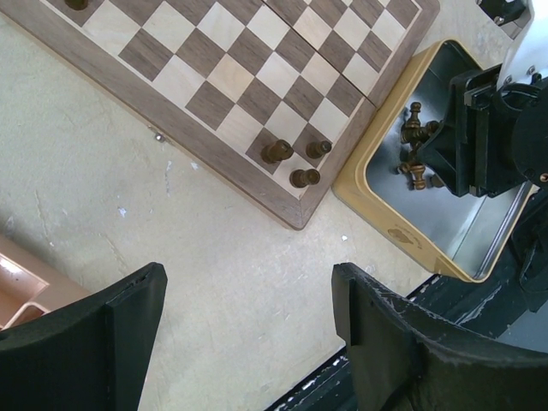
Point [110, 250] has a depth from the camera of 29.9 centimetres.
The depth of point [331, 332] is 37.0 centimetres.
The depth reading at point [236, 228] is 33.6 centimetres.
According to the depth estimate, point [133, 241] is 30.5 centimetres from the camera.
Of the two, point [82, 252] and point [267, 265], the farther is point [267, 265].
